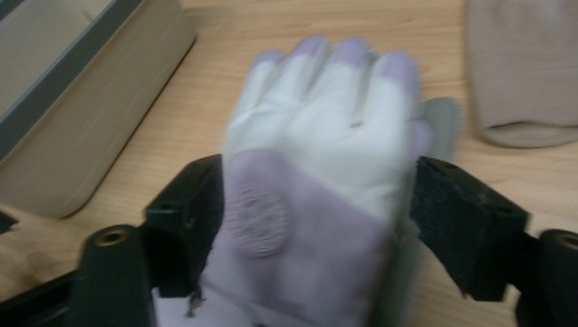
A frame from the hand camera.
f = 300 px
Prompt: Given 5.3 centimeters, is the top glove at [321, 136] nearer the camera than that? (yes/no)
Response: no

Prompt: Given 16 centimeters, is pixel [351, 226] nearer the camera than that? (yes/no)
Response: yes

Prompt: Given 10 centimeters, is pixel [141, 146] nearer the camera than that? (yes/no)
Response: no

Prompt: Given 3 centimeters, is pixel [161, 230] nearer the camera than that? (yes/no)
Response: no

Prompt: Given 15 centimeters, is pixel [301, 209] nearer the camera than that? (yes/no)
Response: yes

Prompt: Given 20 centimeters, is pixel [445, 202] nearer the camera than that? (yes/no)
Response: yes

